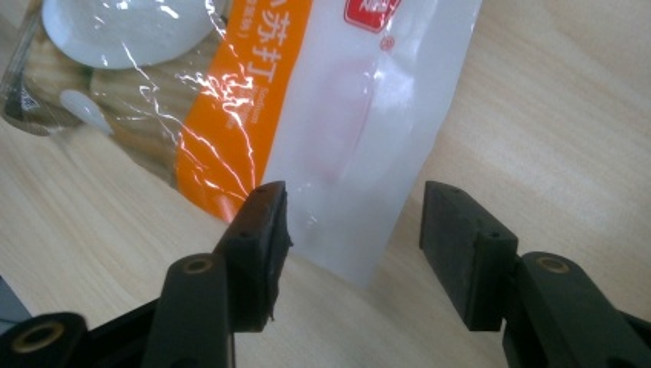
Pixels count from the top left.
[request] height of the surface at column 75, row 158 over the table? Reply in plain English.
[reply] Relative to the table, the height of the surface at column 75, row 158 is 0.0 cm.
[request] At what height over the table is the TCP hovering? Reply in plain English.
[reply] The fingertips are 1.9 cm off the table.
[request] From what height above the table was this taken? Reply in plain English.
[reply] The camera is 13.0 cm above the table.
